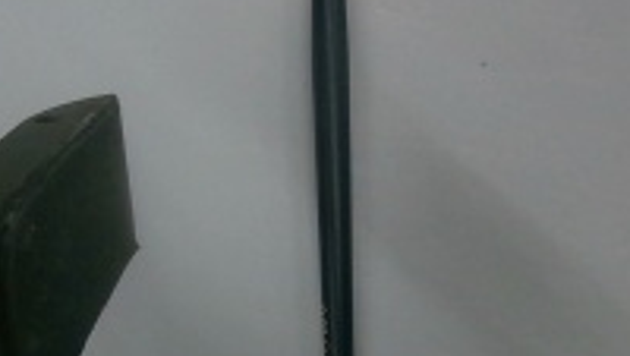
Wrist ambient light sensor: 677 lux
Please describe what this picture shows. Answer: A thin, dark rod runs down the middle of the view over a plain pale grey surface, with a dark gripper finger at the left.
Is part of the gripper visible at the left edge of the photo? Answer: Yes, it is.
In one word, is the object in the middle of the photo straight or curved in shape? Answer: Straight
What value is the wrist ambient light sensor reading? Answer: The wrist ambient light sensor reads 677 lux.
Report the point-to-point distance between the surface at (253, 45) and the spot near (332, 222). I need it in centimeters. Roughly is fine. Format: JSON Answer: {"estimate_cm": 4}
